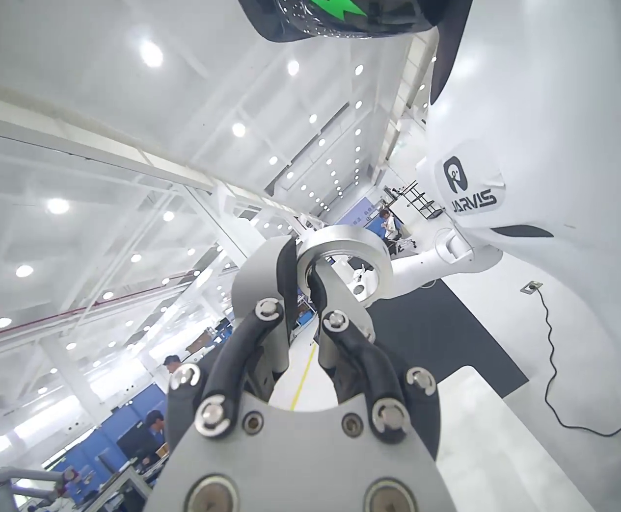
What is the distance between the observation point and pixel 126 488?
2.290m

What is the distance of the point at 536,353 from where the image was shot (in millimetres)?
1293

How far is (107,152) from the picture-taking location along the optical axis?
10.984 ft

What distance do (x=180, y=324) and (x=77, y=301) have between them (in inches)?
116.76

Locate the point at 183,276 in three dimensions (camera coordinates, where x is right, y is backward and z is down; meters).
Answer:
(-4.619, -8.300, 0.738)

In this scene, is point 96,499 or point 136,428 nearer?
point 96,499

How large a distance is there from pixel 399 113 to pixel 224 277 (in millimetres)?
8557

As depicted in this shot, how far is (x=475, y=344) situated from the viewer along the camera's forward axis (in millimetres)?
1215

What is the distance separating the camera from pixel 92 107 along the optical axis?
3.120 metres

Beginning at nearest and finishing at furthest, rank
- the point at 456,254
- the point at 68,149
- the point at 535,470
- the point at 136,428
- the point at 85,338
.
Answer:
1. the point at 535,470
2. the point at 456,254
3. the point at 136,428
4. the point at 68,149
5. the point at 85,338

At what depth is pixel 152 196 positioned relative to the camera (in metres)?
5.498

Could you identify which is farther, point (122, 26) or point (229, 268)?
point (229, 268)

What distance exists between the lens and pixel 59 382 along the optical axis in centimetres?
579.3

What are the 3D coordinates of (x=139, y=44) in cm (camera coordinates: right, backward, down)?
(-234.8, -293.8, -291.7)

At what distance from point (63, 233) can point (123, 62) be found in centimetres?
367.7

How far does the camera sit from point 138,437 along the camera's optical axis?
2379 millimetres

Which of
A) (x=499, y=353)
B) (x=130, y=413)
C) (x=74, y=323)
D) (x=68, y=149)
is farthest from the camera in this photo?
(x=74, y=323)

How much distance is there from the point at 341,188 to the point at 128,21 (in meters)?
7.475

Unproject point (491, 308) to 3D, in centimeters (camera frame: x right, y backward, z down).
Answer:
(151.0, -193.6, 43.9)

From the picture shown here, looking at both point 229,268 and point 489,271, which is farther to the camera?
point 229,268

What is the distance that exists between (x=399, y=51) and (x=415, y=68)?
0.879 metres

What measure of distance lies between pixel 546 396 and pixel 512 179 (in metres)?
1.538

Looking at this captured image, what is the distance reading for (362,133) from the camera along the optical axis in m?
8.796
